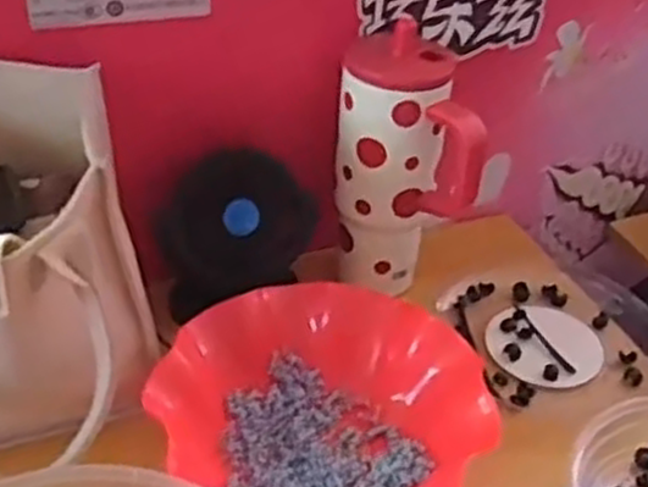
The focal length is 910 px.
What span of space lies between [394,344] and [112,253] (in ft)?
0.779

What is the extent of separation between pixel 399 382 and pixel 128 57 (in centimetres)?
31.4

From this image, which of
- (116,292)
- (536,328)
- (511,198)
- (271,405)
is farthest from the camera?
(511,198)

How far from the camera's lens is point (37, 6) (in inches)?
24.65

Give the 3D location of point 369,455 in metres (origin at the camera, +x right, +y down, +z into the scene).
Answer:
(0.032, 0.150, 0.638)

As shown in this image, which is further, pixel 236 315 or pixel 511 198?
pixel 511 198

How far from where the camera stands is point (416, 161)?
713 millimetres

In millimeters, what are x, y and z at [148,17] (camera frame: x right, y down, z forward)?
(-126, -163, 663)

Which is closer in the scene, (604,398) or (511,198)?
(604,398)

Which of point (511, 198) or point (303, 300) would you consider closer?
point (303, 300)

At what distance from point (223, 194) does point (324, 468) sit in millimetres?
233

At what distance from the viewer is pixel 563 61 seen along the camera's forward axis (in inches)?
33.26

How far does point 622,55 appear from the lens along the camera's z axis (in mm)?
870

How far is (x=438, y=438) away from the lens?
63.4cm

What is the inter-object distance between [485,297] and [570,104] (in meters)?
0.224

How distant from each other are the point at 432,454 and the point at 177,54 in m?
0.346

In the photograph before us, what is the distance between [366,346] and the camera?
2.290ft

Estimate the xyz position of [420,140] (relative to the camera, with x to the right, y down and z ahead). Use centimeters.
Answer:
(7.6, -8.1, 70.9)

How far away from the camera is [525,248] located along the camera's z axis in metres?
0.885

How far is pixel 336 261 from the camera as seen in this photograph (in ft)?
2.631

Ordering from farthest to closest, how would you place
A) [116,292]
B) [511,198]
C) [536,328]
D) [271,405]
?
[511,198] > [536,328] > [271,405] > [116,292]

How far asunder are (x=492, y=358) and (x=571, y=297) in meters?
0.123

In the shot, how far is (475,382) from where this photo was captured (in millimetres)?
638
